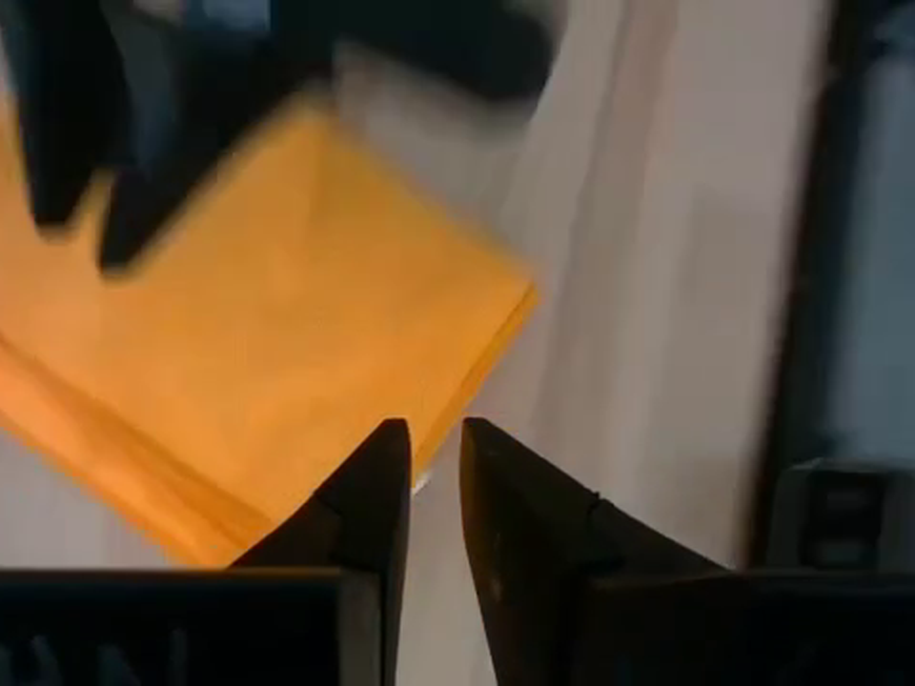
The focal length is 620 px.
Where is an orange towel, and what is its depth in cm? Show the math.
Pixel: (317, 313)
Opposite edges: (61, 465), (321, 108)
Size in the image = sqrt((321 - 61)^2 + (465 - 108)^2) = 442 px
Physical size: about 16.6 cm
Depth = focal length * physical size / size in the image = 620 * 16.6 / 442 = 23.3 cm
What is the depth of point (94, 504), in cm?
21.6
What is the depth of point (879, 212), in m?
0.271
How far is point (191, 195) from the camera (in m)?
0.163
